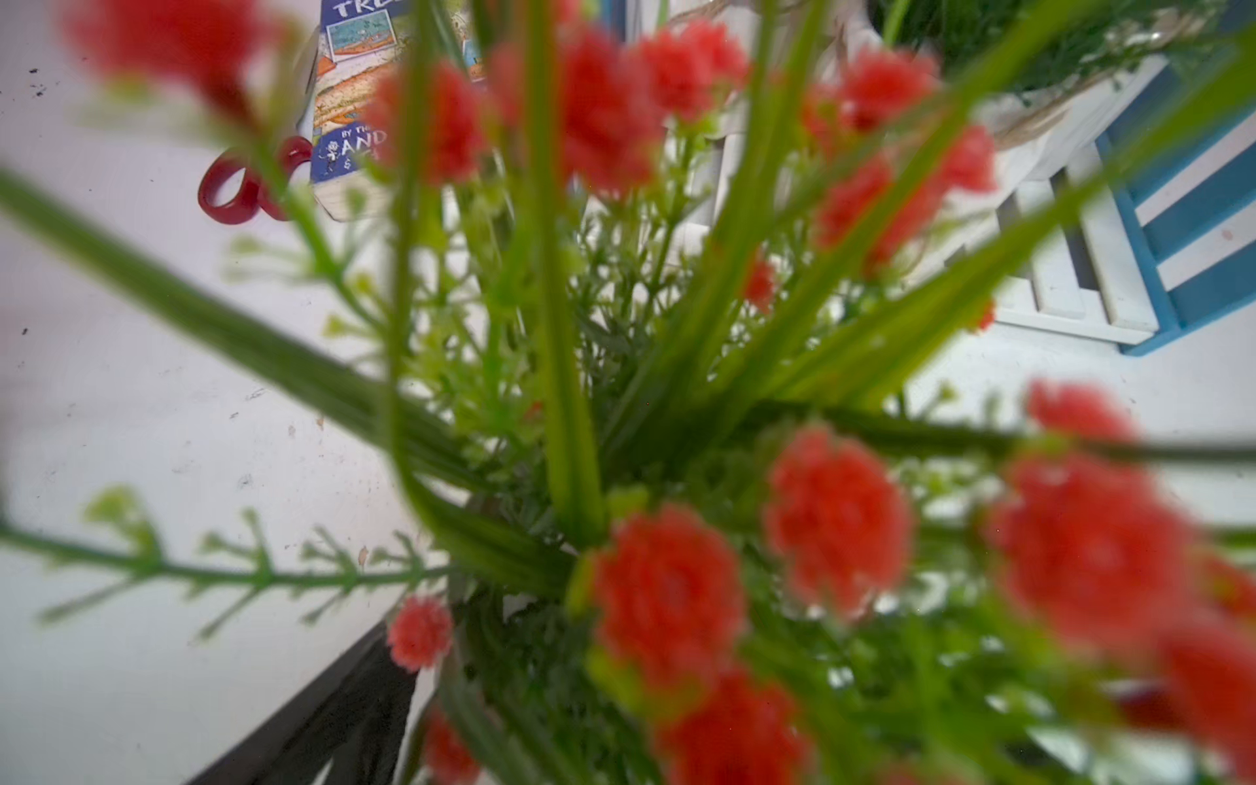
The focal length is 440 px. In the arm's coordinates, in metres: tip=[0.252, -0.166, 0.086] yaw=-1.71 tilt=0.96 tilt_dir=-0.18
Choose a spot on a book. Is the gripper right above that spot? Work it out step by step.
Book: at (364, 28)
Spot straight below the gripper: (619, 634)
Error right in the picture ~ -0.162 m
Error up in the picture ~ 0.313 m
Picture right, in the arm's axes = (cos(yaw), sin(yaw)) = (cos(-1.71), sin(-1.71)) = (-0.139, -0.990)
Picture up, in the arm's axes = (-sin(yaw), cos(yaw)) = (0.990, -0.139)
Move = error right * picture right + error up * picture up = -0.162 * (-0.139, -0.990) + 0.313 * (0.990, -0.139) = (0.332, 0.117) m
Target = tip + move = (0.252, -0.166) + (0.332, 0.117) = (0.584, -0.049) m
Length of the move = sqrt(0.332**2 + 0.117**2) = 0.352 m
Lined up (within 0.02 m)? 0.352 >= 0.02, so no
